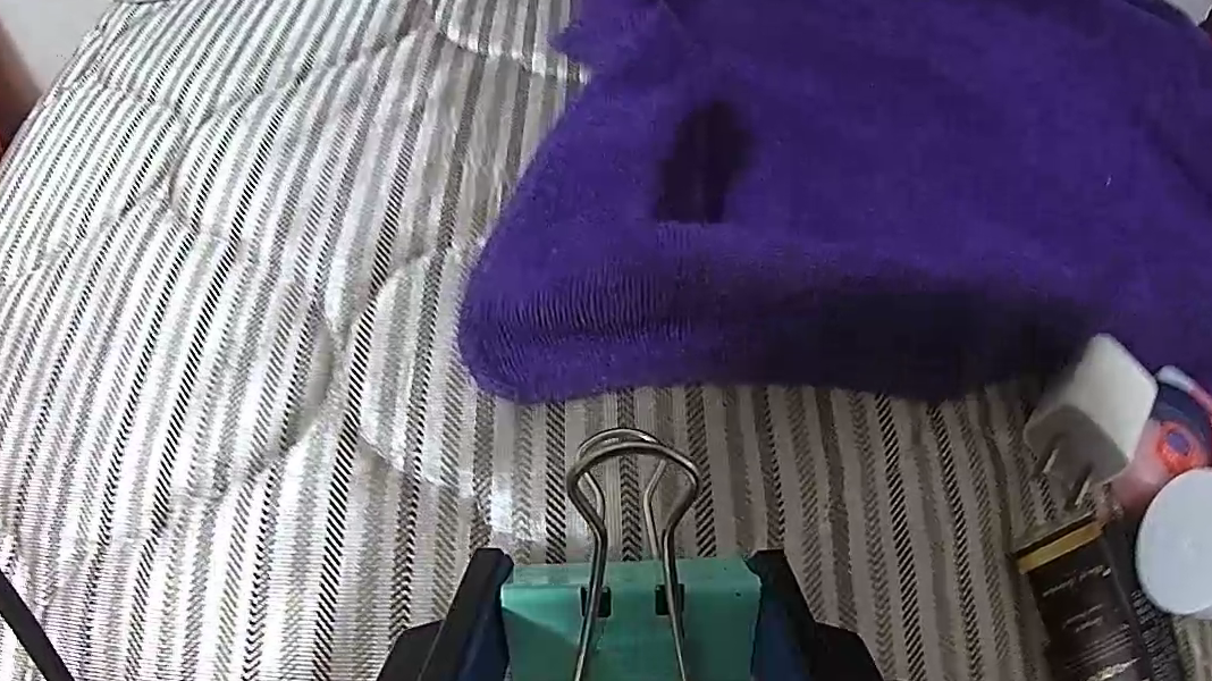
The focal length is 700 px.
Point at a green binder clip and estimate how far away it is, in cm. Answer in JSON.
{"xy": [604, 635], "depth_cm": 10.7}
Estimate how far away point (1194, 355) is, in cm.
15.9
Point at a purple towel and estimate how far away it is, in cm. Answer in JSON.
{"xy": [850, 148], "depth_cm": 20.1}
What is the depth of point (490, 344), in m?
0.153
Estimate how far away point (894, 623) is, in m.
0.140
